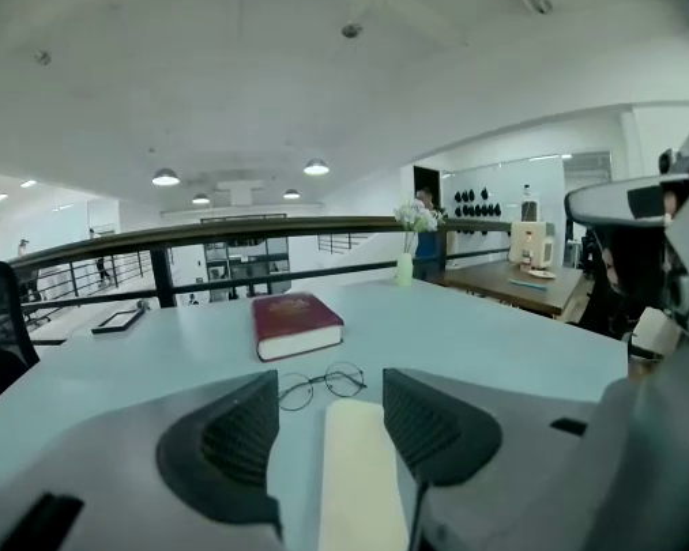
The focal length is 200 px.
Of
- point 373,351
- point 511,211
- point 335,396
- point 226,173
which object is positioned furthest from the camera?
point 226,173

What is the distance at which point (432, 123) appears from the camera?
99.33 inches

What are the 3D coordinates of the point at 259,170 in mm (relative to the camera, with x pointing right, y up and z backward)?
(-2268, 2859, -4904)

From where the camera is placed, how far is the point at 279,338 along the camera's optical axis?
1.083ft

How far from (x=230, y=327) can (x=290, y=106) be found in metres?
3.981

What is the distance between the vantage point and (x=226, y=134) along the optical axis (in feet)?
10.318

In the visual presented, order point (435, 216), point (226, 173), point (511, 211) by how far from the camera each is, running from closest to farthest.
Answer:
1. point (435, 216)
2. point (511, 211)
3. point (226, 173)

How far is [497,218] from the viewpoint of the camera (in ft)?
12.511

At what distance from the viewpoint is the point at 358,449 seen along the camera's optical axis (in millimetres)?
159

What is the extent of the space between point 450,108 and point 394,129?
1.111 m

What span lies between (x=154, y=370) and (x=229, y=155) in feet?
17.090

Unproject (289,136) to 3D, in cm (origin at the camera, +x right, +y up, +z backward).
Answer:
(-113.0, 297.1, -376.8)

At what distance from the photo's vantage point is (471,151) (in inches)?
151.12

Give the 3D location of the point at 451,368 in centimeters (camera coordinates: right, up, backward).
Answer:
(17.5, -14.9, -30.1)

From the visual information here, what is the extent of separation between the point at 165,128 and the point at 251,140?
1726 millimetres

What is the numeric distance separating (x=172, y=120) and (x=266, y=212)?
401.6cm

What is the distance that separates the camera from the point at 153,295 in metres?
0.589

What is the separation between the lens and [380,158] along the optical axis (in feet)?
11.762

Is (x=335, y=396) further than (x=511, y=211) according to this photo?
No

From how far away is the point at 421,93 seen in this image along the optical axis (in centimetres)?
244.7

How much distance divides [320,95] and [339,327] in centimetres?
393.3

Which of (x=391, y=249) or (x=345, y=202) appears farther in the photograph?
(x=345, y=202)

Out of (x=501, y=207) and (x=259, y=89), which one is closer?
(x=259, y=89)
